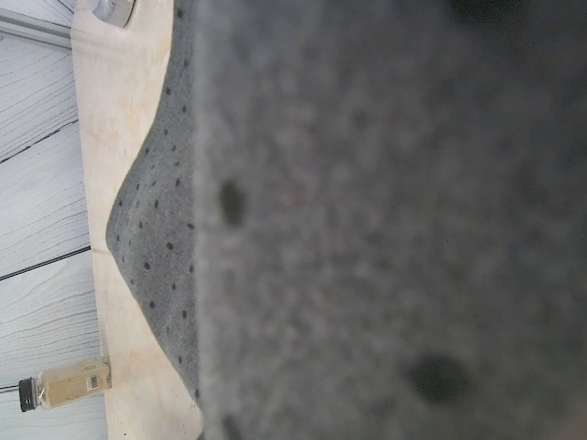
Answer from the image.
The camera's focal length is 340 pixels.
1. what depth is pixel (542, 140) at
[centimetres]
6.0
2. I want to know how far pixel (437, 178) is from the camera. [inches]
2.6
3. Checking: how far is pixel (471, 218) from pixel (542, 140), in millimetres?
19
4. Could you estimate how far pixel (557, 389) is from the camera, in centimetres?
5.9
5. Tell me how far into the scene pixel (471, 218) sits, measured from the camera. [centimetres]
6.5
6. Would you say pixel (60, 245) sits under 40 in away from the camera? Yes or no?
yes
